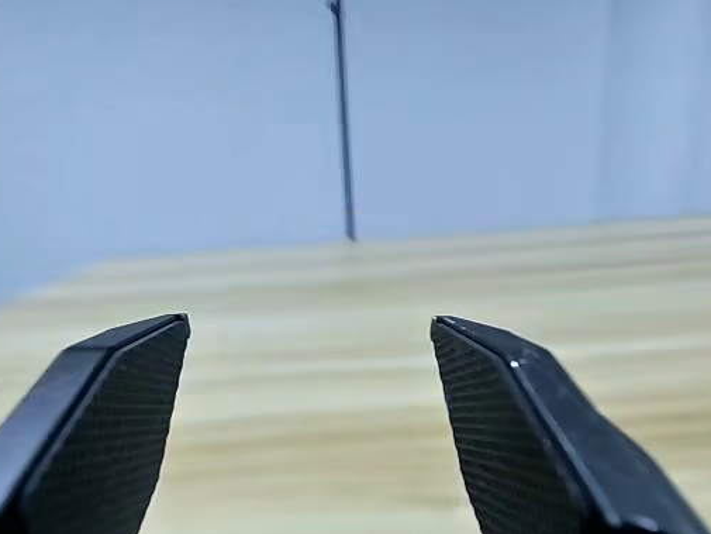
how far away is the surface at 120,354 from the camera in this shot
2.6 inches.
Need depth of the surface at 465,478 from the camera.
3.3 inches.
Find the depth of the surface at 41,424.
2.0 inches.
